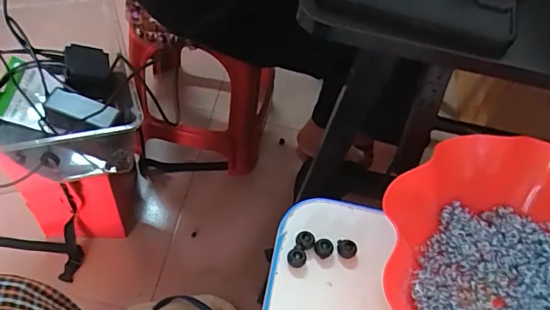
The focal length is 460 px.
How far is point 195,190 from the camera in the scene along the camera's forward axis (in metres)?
1.151

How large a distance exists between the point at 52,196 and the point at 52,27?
349 mm

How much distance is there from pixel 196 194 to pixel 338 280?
32.00 inches

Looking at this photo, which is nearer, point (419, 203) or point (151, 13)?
point (419, 203)

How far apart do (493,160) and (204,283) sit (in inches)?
30.51

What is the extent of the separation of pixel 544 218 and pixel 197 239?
0.786m

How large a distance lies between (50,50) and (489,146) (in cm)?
74.2

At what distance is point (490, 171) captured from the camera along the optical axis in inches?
16.02

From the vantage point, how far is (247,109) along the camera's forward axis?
105.8 centimetres

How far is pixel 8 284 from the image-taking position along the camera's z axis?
31.0 cm

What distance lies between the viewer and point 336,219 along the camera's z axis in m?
0.409

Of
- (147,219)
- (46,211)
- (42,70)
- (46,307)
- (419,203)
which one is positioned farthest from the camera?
(147,219)

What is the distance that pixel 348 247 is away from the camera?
0.386 metres

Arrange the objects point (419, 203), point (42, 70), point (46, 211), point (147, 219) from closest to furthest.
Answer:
point (419, 203) → point (42, 70) → point (46, 211) → point (147, 219)

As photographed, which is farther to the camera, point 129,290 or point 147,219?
point 147,219

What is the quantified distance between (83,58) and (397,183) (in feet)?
2.277

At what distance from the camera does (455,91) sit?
1.346 meters

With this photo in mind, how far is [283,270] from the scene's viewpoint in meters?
0.372

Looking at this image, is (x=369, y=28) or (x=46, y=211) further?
(x=46, y=211)

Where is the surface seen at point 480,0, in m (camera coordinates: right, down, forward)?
(0.170, -0.128, 0.430)

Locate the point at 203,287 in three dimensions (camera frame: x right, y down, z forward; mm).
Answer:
(-170, 310, 1028)

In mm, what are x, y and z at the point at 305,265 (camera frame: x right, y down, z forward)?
(24, 92, 376)

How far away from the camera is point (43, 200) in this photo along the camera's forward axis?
0.944m
